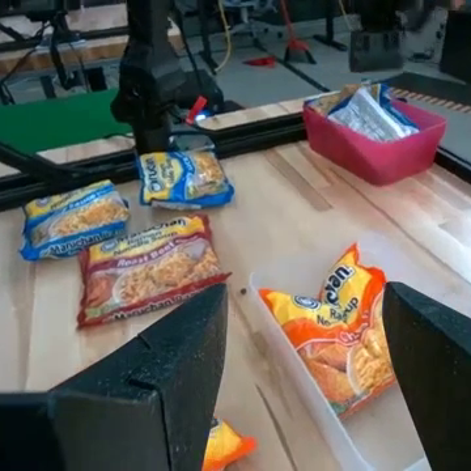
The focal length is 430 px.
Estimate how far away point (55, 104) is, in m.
1.387
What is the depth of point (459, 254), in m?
0.447
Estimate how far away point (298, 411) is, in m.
0.316
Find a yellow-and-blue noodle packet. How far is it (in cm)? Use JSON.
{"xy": [77, 217], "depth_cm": 48.7}
